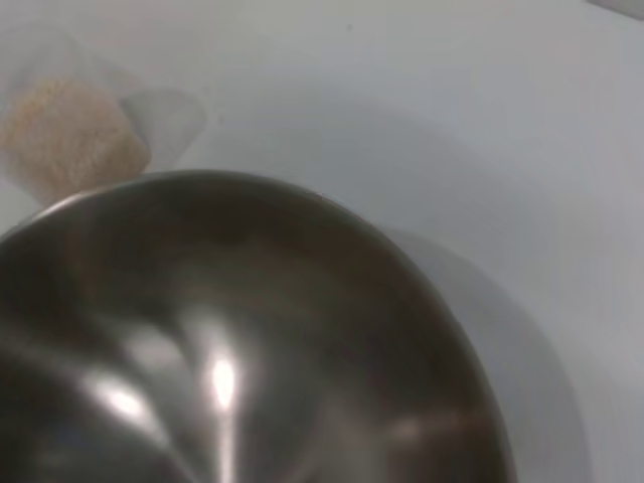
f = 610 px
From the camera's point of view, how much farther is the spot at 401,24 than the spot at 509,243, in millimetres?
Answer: Just about 69 mm.
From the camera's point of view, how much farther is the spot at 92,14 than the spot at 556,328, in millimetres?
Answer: Just about 145 mm.
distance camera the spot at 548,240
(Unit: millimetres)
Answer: The depth is 275 mm.
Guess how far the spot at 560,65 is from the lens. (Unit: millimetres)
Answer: It's about 313 mm away.
